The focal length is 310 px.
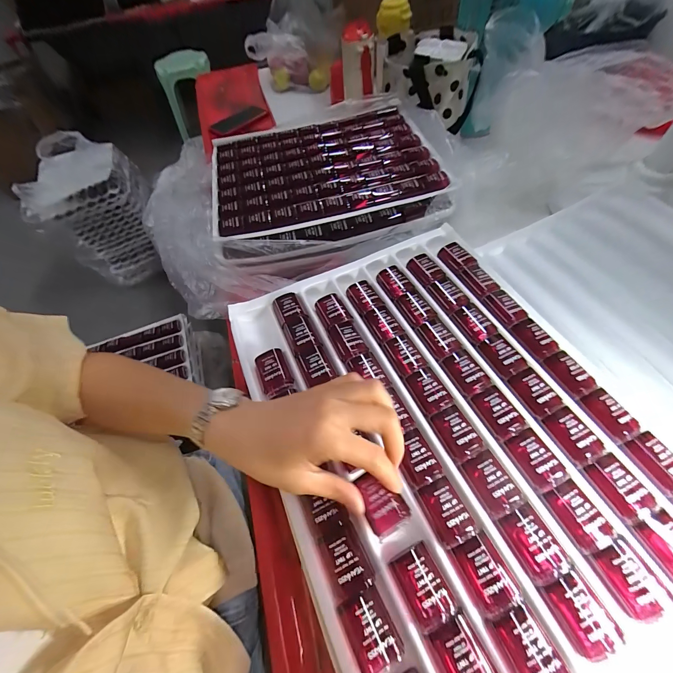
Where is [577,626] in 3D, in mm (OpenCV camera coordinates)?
(153, 184, 196)

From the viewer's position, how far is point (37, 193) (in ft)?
3.92

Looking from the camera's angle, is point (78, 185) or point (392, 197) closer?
point (392, 197)

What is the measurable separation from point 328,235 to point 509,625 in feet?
1.53

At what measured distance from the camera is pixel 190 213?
565 mm

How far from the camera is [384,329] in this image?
32.6cm

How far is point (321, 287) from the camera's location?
37.9 cm

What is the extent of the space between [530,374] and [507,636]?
0.19 metres

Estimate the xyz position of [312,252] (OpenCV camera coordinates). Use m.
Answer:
(-0.039, -0.137, 0.502)

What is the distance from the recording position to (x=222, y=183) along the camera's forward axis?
0.56m

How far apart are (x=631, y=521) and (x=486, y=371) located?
0.470 ft

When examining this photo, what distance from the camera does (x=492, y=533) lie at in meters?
0.23

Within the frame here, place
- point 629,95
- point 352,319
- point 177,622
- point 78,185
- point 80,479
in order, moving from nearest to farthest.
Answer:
1. point 80,479
2. point 177,622
3. point 352,319
4. point 629,95
5. point 78,185

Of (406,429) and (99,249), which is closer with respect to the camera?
(406,429)

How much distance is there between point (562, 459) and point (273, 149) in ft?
2.19

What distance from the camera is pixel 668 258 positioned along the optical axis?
403 mm

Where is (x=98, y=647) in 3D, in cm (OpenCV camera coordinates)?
(-12.8, 16.7, 16.6)

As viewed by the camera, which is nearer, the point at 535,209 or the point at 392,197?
the point at 392,197

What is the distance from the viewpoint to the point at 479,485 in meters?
0.24

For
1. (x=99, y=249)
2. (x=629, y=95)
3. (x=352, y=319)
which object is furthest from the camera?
(x=99, y=249)

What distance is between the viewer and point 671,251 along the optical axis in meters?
0.40

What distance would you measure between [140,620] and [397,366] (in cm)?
26.8

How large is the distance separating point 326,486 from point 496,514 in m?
0.13
